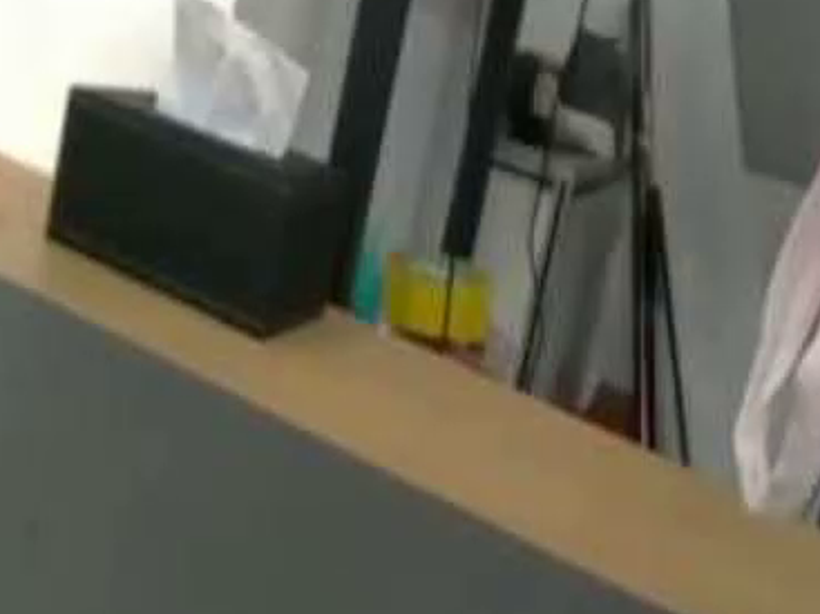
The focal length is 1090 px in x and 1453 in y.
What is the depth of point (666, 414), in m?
2.98
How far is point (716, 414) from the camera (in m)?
2.96
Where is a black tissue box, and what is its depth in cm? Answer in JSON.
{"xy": [220, 224], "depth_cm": 80.6}
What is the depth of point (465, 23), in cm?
156.4
